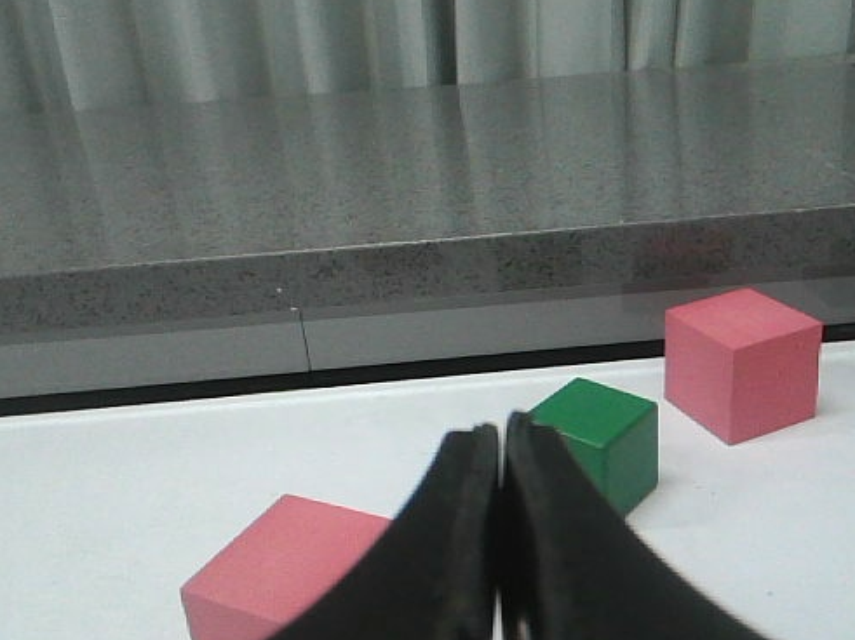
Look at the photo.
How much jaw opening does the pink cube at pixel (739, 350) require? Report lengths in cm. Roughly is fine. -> 8
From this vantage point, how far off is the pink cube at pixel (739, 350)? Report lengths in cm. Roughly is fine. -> 44
